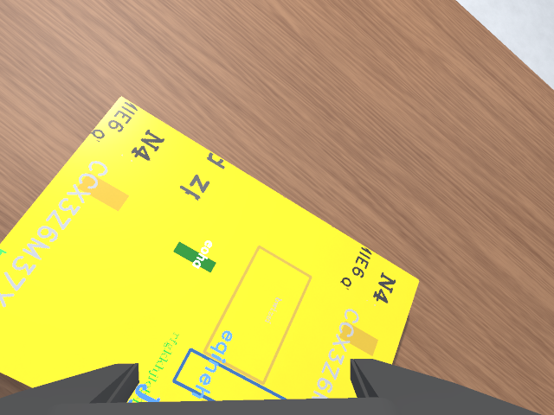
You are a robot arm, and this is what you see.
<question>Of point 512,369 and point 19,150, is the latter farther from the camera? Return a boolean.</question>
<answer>False</answer>
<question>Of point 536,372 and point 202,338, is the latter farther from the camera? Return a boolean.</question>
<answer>False</answer>
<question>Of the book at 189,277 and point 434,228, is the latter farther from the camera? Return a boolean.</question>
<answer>True</answer>
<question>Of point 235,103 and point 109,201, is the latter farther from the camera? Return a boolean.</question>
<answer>False</answer>
